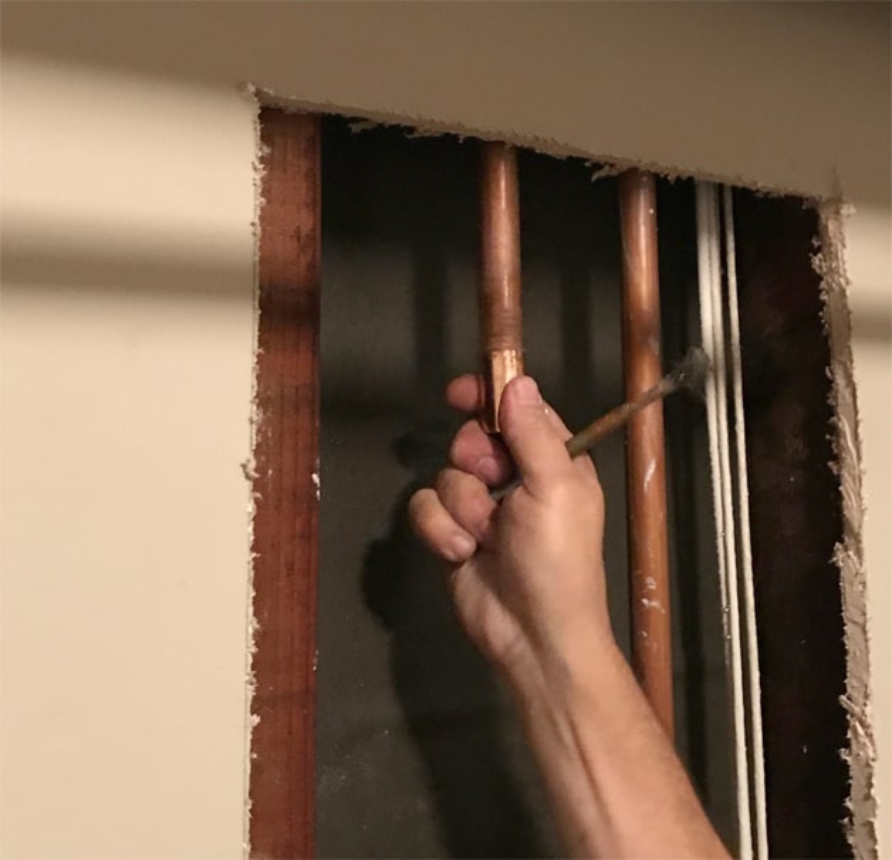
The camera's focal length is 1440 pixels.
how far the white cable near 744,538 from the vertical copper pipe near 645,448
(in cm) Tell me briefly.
approx 10.4 cm
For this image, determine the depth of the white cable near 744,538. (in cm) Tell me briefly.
91.3 cm, roughly.
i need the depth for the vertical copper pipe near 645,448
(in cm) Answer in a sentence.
The vertical copper pipe near 645,448 sits about 86.2 cm away.
